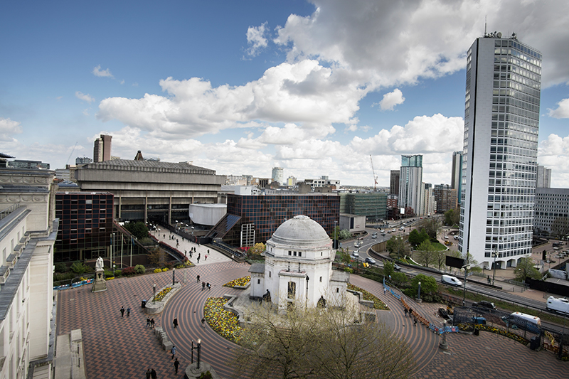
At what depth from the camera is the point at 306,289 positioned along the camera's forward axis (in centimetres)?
3862

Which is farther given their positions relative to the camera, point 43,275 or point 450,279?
point 450,279

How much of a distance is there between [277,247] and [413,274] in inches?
1427

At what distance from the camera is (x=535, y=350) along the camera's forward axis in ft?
108

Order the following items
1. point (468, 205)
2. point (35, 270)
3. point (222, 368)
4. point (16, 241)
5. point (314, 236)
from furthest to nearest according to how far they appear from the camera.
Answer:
point (468, 205) → point (314, 236) → point (222, 368) → point (35, 270) → point (16, 241)

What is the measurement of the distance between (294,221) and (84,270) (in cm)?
3613

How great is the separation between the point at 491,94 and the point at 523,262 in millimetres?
37761

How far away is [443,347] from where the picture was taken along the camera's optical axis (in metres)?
32.0

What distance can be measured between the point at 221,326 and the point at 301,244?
13760 millimetres

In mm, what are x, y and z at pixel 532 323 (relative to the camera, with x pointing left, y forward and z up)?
(-29492, 35469, -15994)

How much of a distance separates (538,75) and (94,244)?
109 metres

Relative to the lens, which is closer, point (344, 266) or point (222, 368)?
point (222, 368)

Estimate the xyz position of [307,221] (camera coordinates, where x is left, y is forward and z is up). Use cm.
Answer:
(-328, 4231, -454)

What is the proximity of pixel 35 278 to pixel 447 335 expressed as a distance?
41942 mm

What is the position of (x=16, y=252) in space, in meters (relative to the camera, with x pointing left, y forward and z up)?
(15.03, 16.73, -3.55)

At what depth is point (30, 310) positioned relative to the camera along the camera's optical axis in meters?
21.5

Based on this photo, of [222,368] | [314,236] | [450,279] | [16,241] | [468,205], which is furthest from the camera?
[468,205]

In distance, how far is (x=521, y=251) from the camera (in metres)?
76.6

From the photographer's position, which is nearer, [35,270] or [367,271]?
[35,270]

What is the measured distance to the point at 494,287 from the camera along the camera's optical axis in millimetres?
54500

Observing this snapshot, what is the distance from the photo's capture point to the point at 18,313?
1585cm

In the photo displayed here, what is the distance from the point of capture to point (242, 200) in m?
77.3

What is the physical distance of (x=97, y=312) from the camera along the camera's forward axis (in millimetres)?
36438
